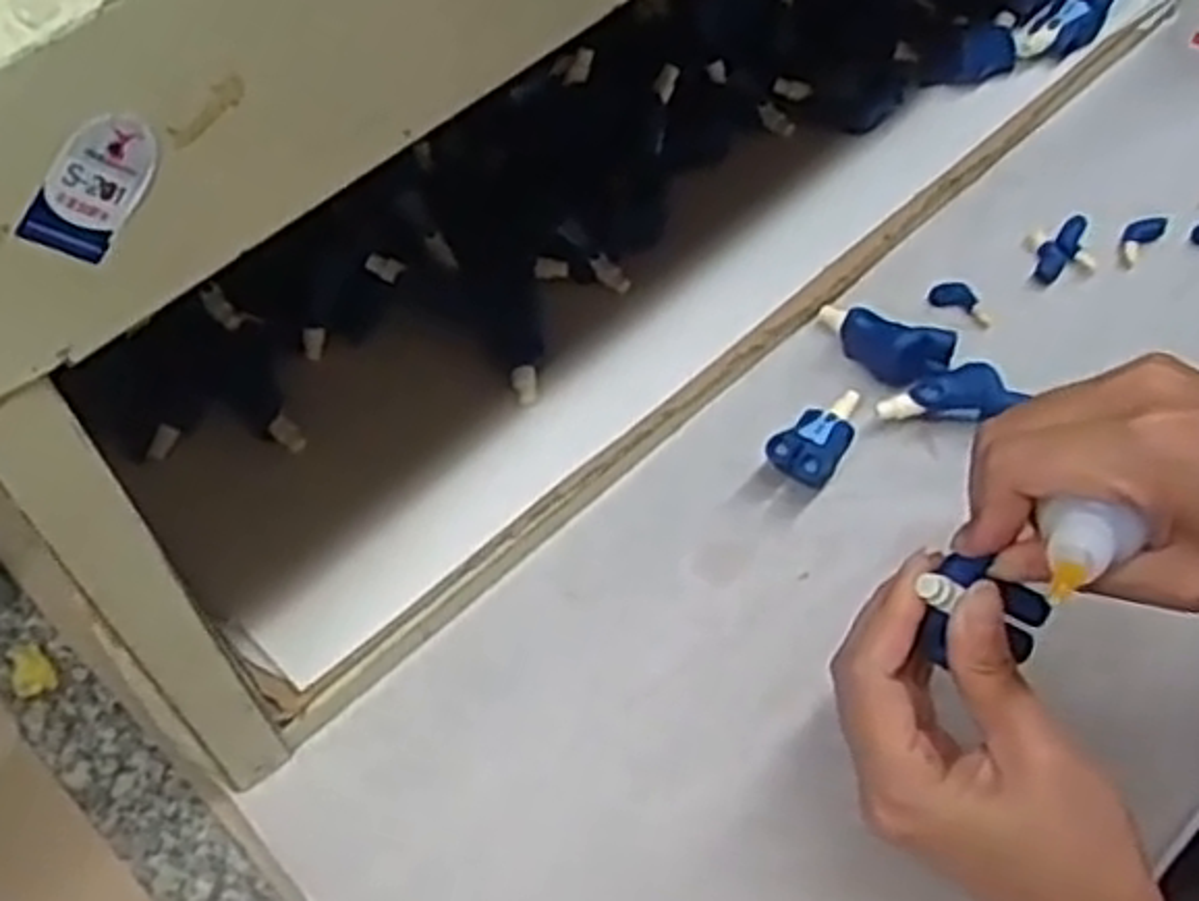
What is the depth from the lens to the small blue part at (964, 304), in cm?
53.6
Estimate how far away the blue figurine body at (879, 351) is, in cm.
51.2
